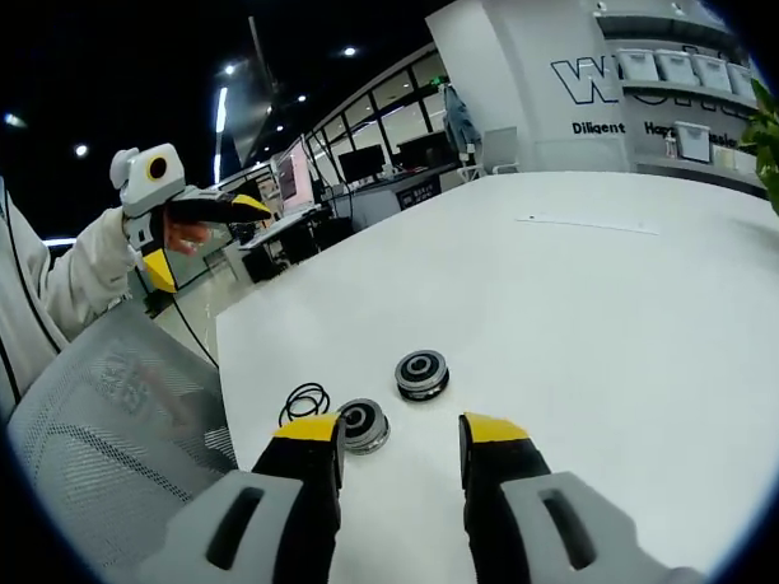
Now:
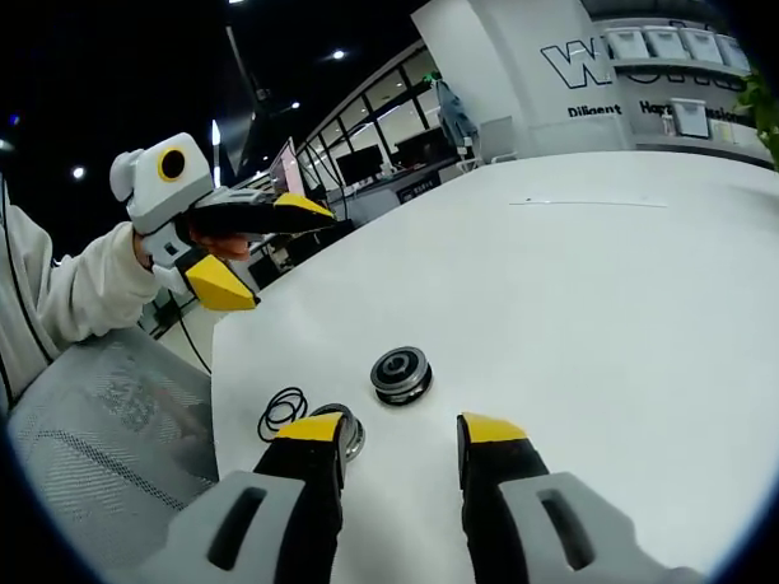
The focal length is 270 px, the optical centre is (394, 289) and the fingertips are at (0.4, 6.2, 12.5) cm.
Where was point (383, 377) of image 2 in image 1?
[407, 375]
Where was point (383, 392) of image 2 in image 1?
[406, 389]
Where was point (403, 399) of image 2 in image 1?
[423, 396]
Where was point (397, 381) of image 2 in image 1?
[420, 380]
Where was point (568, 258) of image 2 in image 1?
[567, 279]
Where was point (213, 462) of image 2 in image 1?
[227, 455]
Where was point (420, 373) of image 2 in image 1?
[440, 375]
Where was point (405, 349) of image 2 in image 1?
[426, 352]
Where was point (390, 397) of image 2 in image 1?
[411, 394]
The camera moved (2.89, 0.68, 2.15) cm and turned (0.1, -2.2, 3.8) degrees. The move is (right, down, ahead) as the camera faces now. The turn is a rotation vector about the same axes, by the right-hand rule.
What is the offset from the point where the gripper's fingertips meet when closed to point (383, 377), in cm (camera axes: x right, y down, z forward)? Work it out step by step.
Match in image 1: (407, 375)
Lens distortion: small
Corrected for the turn = (407, 375) rotated by (-0.1, 2.2, -3.8) degrees = (423, 374)
Shift in x = 423 - 383 = 40 px
Pixels from centre = 423 - 394 = 29 px
Depth = (focal length * move right - pixels from centre * move ahead) / shift = (270 * 2.89 - 29 * 2.15) / 40 = (780.3 - 62.35) / 40 = 717.95 / 40 = 17.9 cm
Right of the camera ≈ -0.8 cm
Down from the camera ≈ 6.0 cm
From the fingertips = (right, down, depth) - fingertips = (-0.8, 6.0, 17.9) - (0.4, 6.2, 12.5) = (-1.2, -0.2, 5.4) cm
Between the fingers? no
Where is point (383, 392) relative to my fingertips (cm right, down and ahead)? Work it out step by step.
Match in image 1: (406, 389)
Lens distortion: small
Corrected for the turn = (406, 389) rotated by (-0.1, 2.2, -3.8) degrees = (423, 388)
Shift in x = 423 - 383 = 40 px
Pixels from centre = 423 - 394 = 29 px
Depth = (focal length * move right - pixels from centre * move ahead) / shift = (270 * 2.89 - 29 * 2.15) / 40 = (780.3 - 62.35) / 40 = 717.95 / 40 = 17.9 cm
Right of the camera ≈ -0.8 cm
Down from the camera ≈ 7.2 cm
From the fingertips = (right, down, depth) - fingertips = (-0.8, 7.2, 17.9) - (0.4, 6.2, 12.5) = (-1.2, 1.0, 5.4) cm
Between the fingers? no
